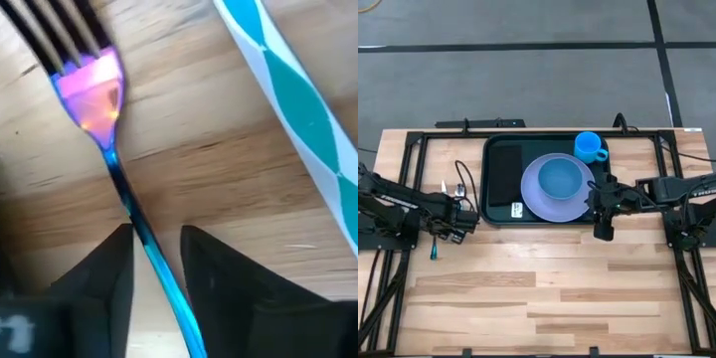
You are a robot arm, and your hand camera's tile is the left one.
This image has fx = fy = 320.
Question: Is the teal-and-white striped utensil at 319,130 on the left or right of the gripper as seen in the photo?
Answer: Right.

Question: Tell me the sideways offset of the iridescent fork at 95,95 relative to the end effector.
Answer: Left by 2.1 centimetres.

